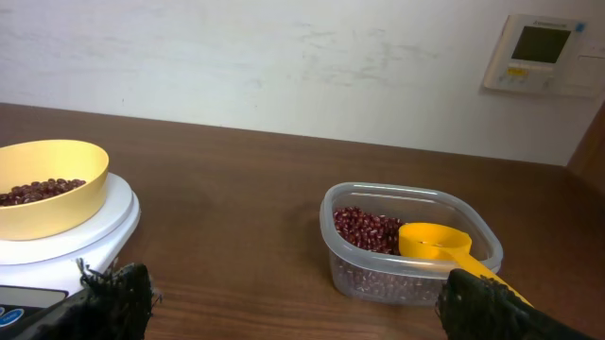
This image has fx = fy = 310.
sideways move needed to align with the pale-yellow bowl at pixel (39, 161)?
Left by 27.6 centimeters.
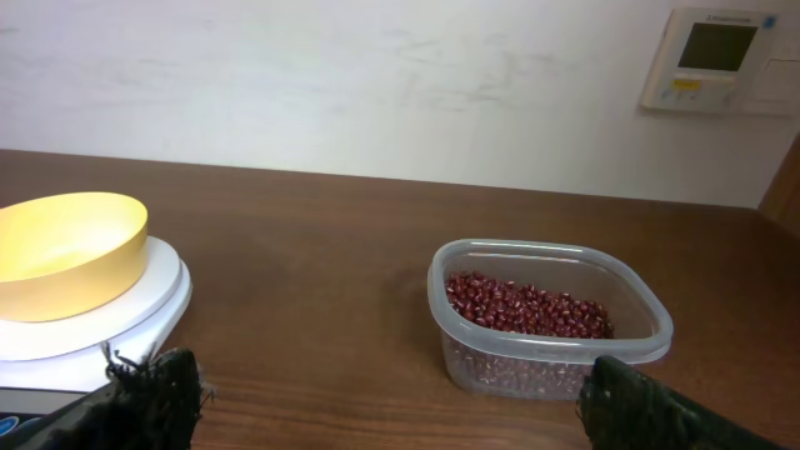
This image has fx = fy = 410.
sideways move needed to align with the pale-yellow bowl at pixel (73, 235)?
Left by 26.8 centimeters.
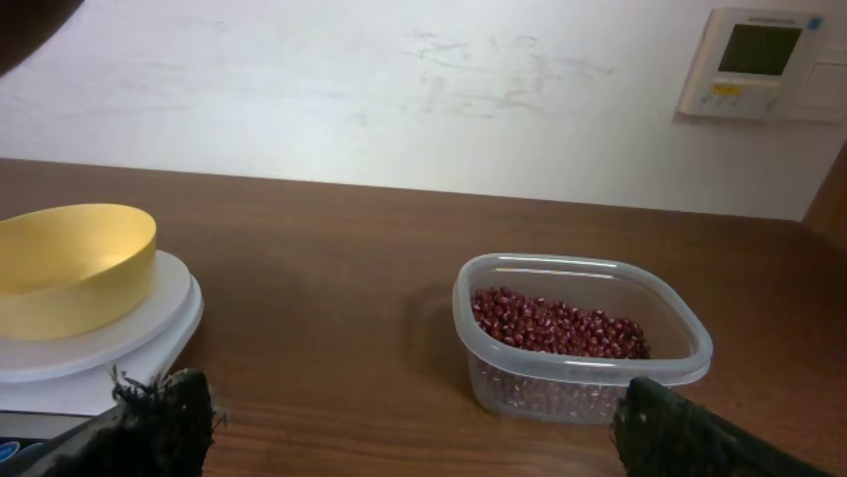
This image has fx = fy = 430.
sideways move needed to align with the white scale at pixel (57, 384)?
Left by 22.5 centimeters.
